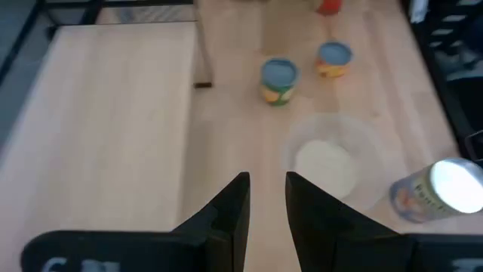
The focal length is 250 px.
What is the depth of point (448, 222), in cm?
35.7
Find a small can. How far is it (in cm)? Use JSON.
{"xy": [279, 69], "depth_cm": 41.9}
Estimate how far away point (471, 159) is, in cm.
38.8
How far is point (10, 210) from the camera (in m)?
0.227
